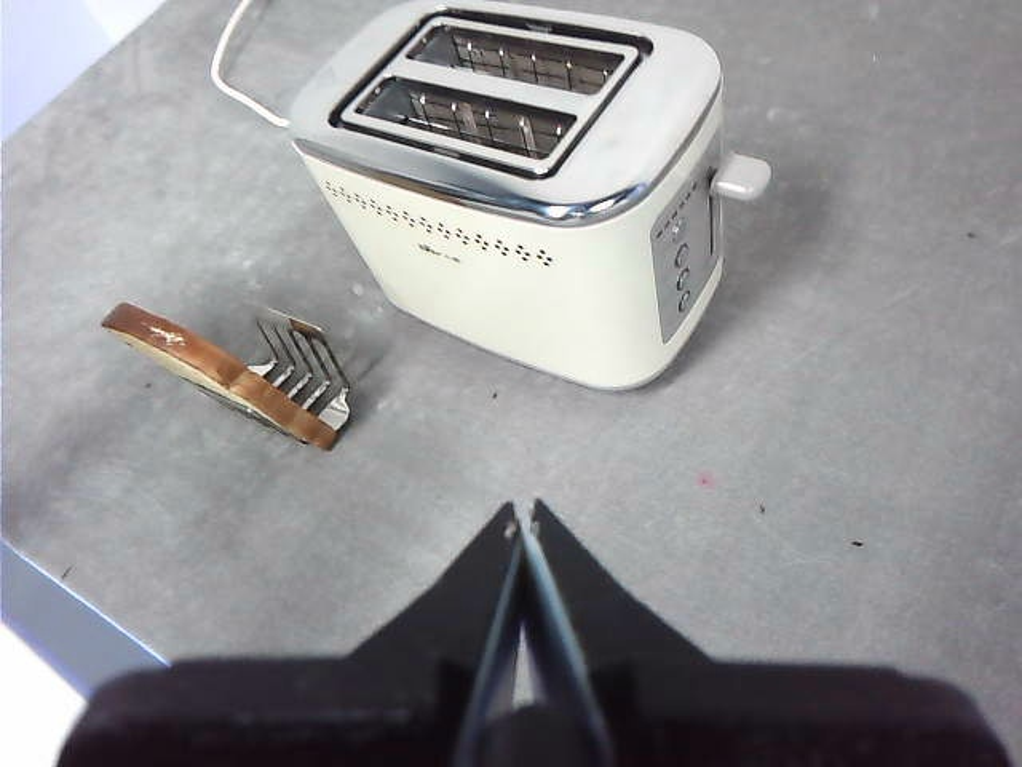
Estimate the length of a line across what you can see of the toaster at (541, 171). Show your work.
True size ≈ 27.9 cm
Edge pixels: (314, 74), (723, 249)
Size in pixels = √((723 - 314)² + (249 - 74)²) = 445 px
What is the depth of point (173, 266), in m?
0.666
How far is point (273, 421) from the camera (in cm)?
46.4
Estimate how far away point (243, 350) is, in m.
0.589
